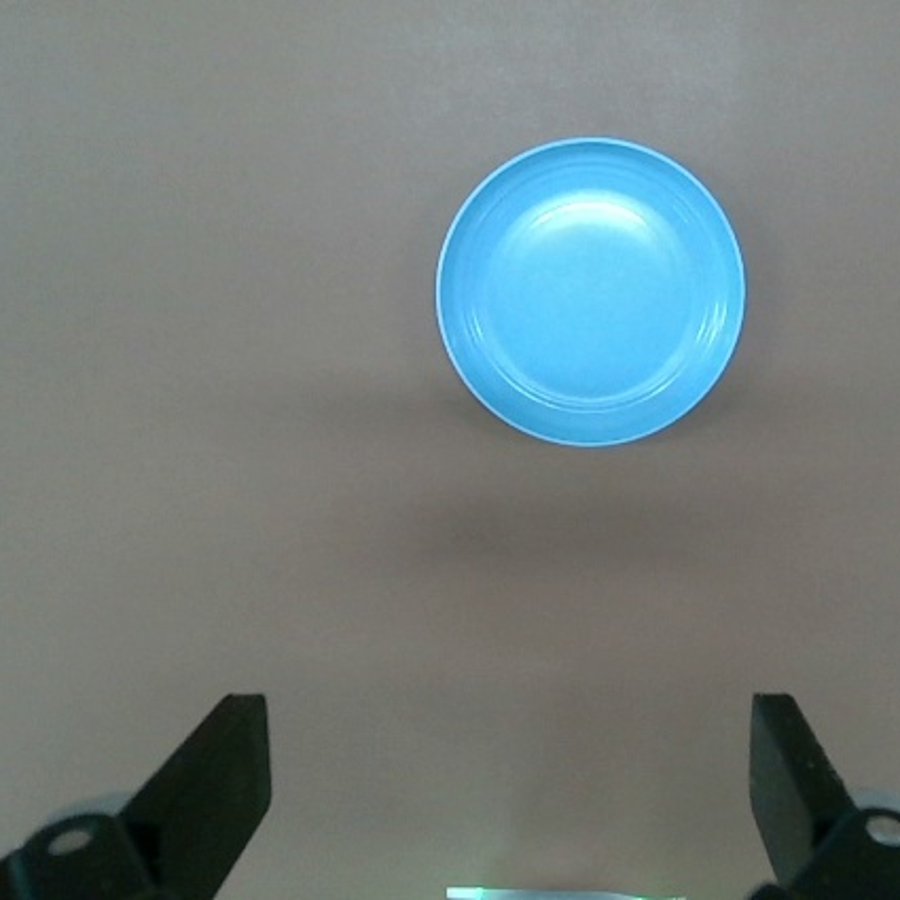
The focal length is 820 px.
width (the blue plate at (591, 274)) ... 196 mm
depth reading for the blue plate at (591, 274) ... 537 mm
